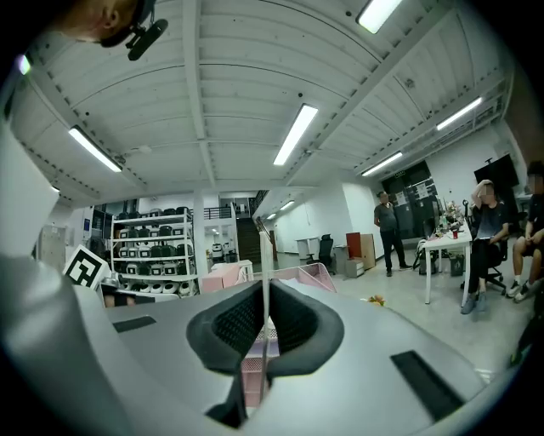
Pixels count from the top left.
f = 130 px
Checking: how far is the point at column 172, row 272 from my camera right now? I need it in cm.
222.1 cm
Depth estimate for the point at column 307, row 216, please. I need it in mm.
4605 mm
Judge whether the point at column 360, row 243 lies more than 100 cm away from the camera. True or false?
true
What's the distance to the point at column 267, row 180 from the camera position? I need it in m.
3.573 m
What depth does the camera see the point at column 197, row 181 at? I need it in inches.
119.3 in
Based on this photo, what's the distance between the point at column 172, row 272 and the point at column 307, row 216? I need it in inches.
171.7 in
